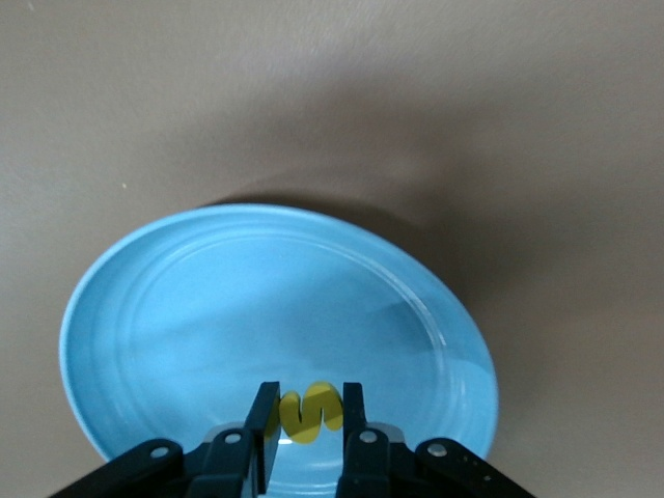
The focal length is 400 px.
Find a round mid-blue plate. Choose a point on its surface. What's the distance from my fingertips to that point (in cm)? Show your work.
Where the fingertips would meet: pixel (309, 405), depth: about 16.4 cm
Round mid-blue plate: pixel (218, 301), depth: about 18.5 cm
Forward = object depth - fingertip depth = 18.5 - 16.4 = 2.1 cm
Right of the fingertips: about -4.3 cm
Down from the fingertips: about -4.0 cm
Distance = sqrt(forward^2 + right^2 + down^2) = sqrt(2.1^2 + (-4.3)^2 + (-4.0)^2) = 6.2 cm
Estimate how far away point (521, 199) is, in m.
0.16
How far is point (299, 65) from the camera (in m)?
0.14
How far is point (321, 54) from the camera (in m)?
0.14
